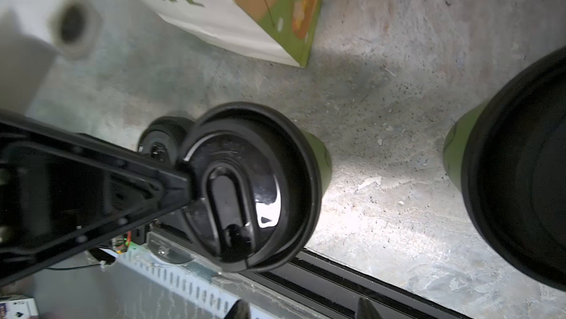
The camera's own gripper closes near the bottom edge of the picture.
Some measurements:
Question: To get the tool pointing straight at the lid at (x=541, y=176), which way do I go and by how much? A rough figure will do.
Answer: Right: 8 centimetres and up: 5 centimetres.

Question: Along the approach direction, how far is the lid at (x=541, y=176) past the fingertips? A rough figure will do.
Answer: 1 centimetre.

